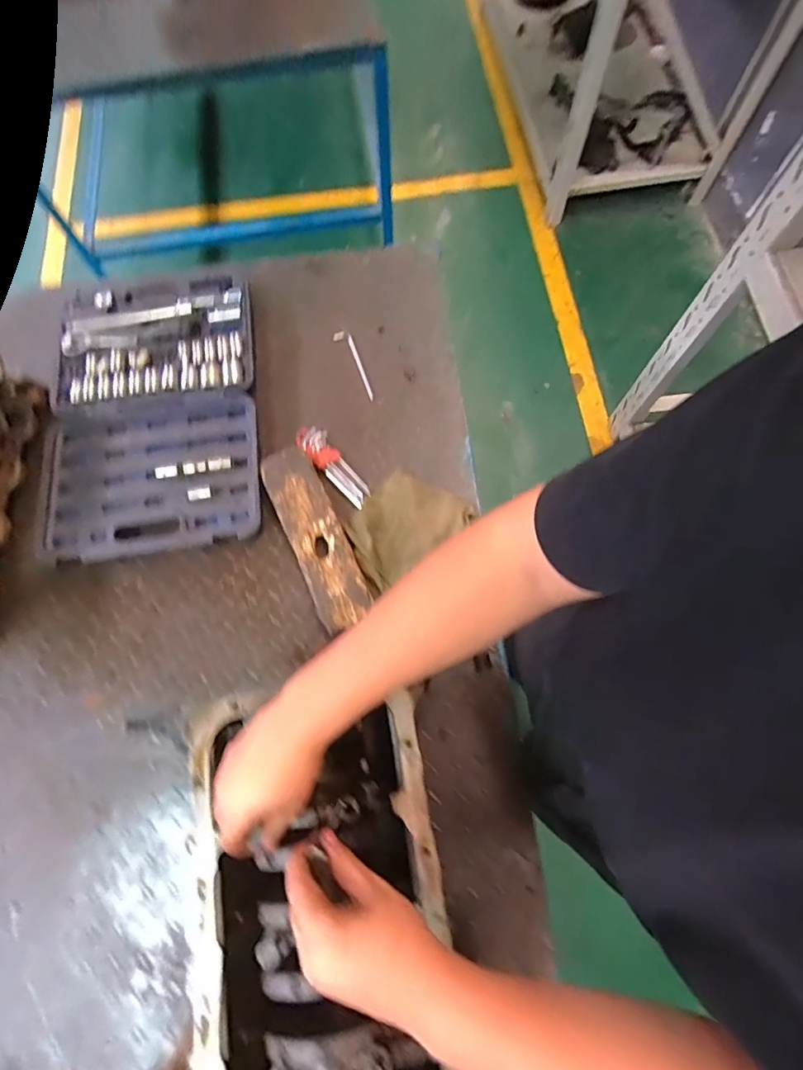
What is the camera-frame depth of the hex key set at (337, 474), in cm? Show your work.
Edge pixels: (303, 428), (363, 505)
True size across the line of sight ~ 17.7 cm
Size in the image = sqrt((363 - 303)**2 + (505 - 428)**2) = 98 px
Focal length ~ 470 px
Distance = focal length * true size / size in the image = 470 * 17.7 / 98 = 84.9 cm
